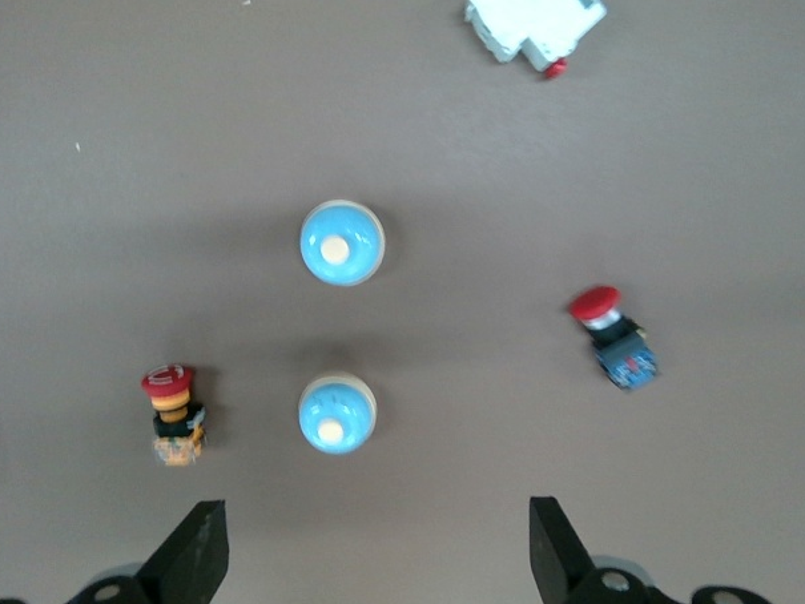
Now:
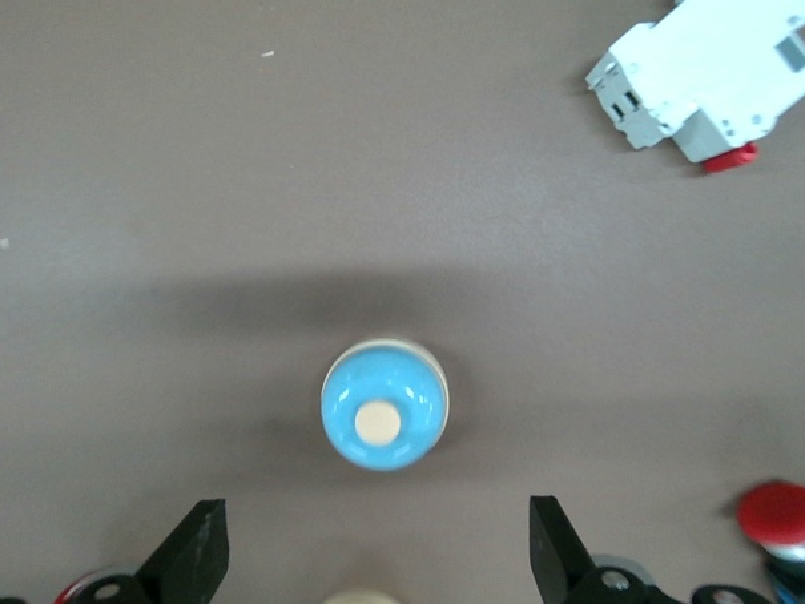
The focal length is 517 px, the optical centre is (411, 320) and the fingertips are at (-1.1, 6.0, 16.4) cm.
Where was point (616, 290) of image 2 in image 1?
[491, 162]
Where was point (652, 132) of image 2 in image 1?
[502, 52]
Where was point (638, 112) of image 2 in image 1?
[492, 39]
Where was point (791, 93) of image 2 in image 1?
[584, 24]
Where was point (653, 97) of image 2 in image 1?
[497, 30]
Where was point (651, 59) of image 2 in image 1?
[494, 3]
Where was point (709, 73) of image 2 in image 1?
[532, 12]
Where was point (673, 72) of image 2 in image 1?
[509, 12]
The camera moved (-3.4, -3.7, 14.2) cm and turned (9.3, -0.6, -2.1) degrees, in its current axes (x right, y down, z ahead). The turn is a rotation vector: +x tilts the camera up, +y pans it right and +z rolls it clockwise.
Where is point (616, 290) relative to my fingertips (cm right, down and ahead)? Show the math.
In image 1: (491, 162)
Lens distortion: small
Corrected for the turn = (491, 162) rotated by (-9.3, 0.6, 2.1) degrees = (498, 253)
Disparity in x = 498 - 616 = -118 px
Pixels from centre = 498 - 411 = 87 px
Depth = (focal length * move right - pixels from centre * move ahead) / disparity = (517 * (-3.4) - 87 * 14.2) / (-118) = (-1757.8 - 1235.4) / (-118) = -2993.2 / (-118) = 25.4 cm
Right of the camera = (x - centre x) * depth / focal length = (616 - 411) * 25.4 / 517 = 10.1 cm
Down from the camera = (y - centre y) * depth / focal length = (290 - 320) * 25.4 / 517 = -1.5 cm
Offset = (right, down, depth) - fingertips = (10.1, -1.5, 25.4) - (-1.1, 6.0, 16.4) = (11.2, -7.5, 9.0) cm
Would closing now pinch that exact spot? no
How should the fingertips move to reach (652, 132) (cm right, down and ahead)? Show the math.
In image 1: (502, 52)
Lens distortion: small
Corrected for the turn = (502, 52) rotated by (-9.3, 0.6, 2.1) degrees = (509, 154)
Disparity in x = 509 - 652 = -143 px
Pixels from centre = 509 - 411 = 98 px
Depth = (focal length * move right - pixels from centre * move ahead) / disparity = (517 * (-3.4) - 98 * 14.2) / (-143) = (-1757.8 - 1391.6) / (-143) = -3149.4 / (-143) = 22.0 cm
Right of the camera ≈ 10.4 cm
Down from the camera ≈ -8.1 cm
Offset = (right, down, depth) - fingertips = (10.4, -8.1, 22.0) - (-1.1, 6.0, 16.4) = (11.5, -14.1, 5.6) cm
Would closing now pinch that exact spot? no
